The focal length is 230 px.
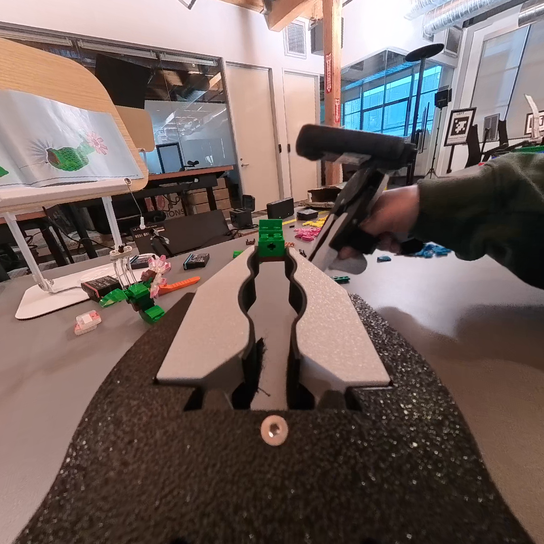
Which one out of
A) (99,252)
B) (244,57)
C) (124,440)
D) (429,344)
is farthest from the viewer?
(244,57)

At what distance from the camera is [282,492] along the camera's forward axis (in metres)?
0.041

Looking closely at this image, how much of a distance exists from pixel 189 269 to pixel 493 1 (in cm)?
624.6

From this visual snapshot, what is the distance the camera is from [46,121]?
345mm

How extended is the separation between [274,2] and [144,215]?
409.9 centimetres

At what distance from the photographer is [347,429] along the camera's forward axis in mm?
50

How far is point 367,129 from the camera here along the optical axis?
4897 mm

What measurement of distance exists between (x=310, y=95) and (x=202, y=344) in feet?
19.726

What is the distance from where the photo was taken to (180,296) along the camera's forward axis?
348mm

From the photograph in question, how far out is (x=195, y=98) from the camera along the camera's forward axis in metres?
3.539

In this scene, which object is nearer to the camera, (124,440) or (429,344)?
(124,440)

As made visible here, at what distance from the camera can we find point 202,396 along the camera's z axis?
6.3cm

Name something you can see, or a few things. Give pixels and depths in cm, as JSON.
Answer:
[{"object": "small green studded brick block", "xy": [271, 242], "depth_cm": 13.5}]

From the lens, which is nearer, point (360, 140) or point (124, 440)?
point (124, 440)

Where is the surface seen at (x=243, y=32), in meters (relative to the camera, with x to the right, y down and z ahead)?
(-0.455, -3.789, 3.610)

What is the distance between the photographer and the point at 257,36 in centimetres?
375.5

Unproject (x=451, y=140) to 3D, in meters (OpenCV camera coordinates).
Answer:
(1.834, -1.342, 2.332)

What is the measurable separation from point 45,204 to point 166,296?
228mm
